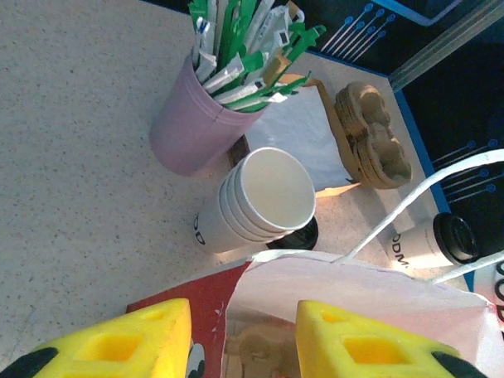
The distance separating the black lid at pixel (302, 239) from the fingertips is 39.3 cm.
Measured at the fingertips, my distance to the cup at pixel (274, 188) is 26.8 cm.
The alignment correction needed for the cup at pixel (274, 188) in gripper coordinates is 3.4 cm to the right and 7.8 cm down.
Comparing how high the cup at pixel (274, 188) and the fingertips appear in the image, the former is higher.
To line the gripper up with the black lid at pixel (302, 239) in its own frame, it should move 8.6 cm to the right and 19.7 cm down.
